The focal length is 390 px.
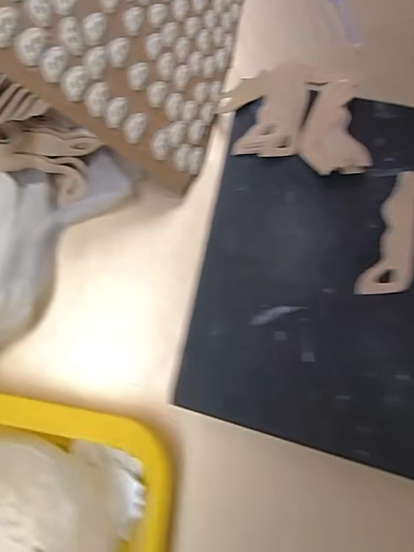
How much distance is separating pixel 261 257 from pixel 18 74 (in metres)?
0.23

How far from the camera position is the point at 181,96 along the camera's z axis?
33.1cm

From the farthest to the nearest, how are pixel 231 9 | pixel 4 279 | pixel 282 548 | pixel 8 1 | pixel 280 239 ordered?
pixel 282 548 > pixel 231 9 > pixel 280 239 > pixel 4 279 > pixel 8 1

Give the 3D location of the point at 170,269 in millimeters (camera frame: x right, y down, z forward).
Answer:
(-35, -11, 360)

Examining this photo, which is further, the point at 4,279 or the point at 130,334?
the point at 130,334

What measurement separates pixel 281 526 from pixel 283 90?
0.48 m

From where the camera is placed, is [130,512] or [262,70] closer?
[130,512]

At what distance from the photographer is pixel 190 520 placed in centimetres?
51.3

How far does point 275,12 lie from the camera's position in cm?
40.9

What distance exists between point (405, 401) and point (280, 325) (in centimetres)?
9.7

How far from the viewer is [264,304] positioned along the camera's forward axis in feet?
1.11

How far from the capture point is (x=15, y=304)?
317 millimetres

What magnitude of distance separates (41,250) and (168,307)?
0.396 ft

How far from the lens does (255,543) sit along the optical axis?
53.0cm

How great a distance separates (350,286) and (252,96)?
0.20 meters

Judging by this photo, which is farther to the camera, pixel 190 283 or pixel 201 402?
pixel 190 283

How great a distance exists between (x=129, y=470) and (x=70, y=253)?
0.17 meters

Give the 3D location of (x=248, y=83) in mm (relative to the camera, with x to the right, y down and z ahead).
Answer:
(43, -195, 365)

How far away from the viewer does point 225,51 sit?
15.04 inches

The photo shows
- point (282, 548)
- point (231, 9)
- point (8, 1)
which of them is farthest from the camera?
point (282, 548)

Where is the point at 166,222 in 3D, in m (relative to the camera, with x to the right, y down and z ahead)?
(-0.039, -0.054, 0.366)

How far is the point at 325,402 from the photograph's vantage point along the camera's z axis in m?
0.33

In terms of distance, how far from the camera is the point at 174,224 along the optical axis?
0.37 meters
